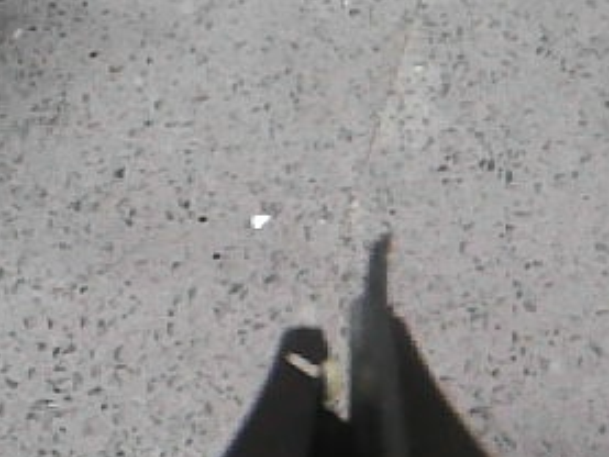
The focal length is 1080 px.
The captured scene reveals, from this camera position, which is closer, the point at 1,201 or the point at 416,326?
the point at 416,326

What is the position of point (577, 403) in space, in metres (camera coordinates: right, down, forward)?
(0.058, 0.037, 0.236)

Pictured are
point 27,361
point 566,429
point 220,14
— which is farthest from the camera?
point 220,14

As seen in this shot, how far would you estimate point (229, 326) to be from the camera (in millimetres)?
254

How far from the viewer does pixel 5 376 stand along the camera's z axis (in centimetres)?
25.7

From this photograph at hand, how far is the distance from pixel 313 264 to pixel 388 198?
0.024m

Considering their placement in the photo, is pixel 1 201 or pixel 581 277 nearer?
pixel 581 277

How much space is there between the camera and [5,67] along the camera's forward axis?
0.292 m

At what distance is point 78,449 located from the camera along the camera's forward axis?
0.248 m

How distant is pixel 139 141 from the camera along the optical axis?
0.277 meters

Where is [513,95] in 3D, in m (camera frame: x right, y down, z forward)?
(0.052, -0.033, 0.267)

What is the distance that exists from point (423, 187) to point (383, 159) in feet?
0.041

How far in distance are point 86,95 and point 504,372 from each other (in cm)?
12.9

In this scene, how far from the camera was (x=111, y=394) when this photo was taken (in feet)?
0.825

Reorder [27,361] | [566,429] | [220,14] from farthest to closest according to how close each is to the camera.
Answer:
[220,14] → [27,361] → [566,429]

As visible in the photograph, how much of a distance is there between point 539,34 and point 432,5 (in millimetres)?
29

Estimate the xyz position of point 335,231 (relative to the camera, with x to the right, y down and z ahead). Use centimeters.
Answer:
(0.7, 0.1, 25.9)

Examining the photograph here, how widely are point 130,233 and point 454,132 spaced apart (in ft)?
0.272

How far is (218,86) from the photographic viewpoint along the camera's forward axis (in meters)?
0.280

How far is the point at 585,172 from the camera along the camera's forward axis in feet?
0.841

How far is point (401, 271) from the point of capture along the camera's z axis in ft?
0.831

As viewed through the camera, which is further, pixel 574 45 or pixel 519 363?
pixel 574 45

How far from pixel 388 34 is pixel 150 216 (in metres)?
0.077
